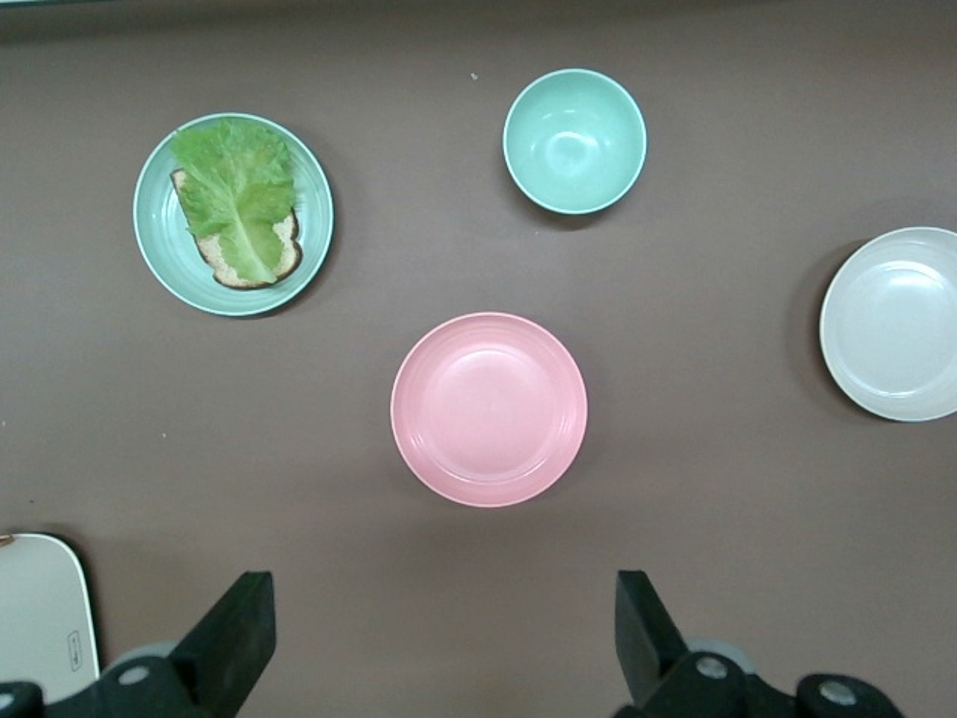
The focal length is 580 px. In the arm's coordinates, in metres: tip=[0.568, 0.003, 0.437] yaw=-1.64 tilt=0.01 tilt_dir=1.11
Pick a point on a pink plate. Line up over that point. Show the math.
Pink plate: pixel (489, 403)
Where the gripper would land: (477, 390)
Gap right in the image ≈ 0.012 m
Gap up in the image ≈ -0.014 m
Image right, in the arm's axes = (cos(yaw), sin(yaw)) = (cos(-1.64), sin(-1.64)) = (-0.069, -0.998)
Image up, in the arm's axes = (-sin(yaw), cos(yaw)) = (0.998, -0.069)
Move = gap right × image right + gap up × image up = 0.012 × (-0.069, -0.998) + (-0.014) × (0.998, -0.069) = (-0.015, -0.011) m
Goal = tip + move = (0.568, 0.003) + (-0.015, -0.011) = (0.553, -0.008) m
Distance to move = √((-0.015)² + (-0.011)²) = 0.019 m
Already lined up (within 0.02 m)? 0.019 < 0.02, so yes
